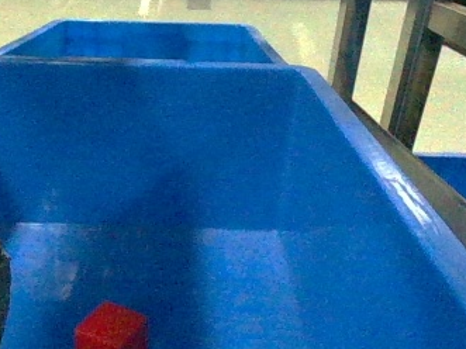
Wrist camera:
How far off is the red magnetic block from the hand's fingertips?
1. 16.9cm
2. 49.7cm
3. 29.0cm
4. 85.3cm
3
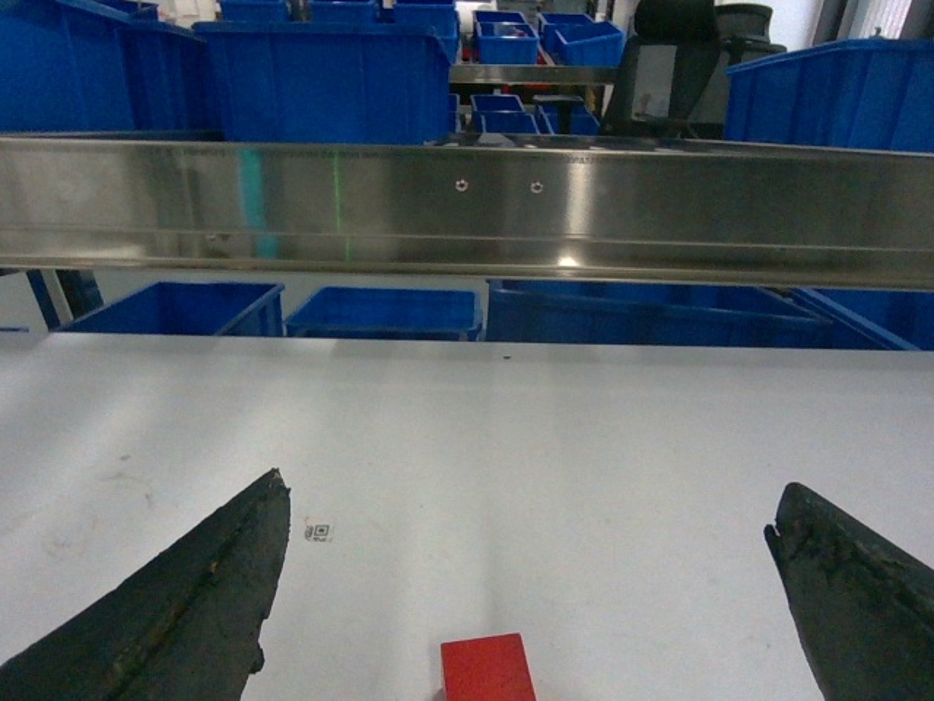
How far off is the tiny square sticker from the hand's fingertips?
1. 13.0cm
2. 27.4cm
2
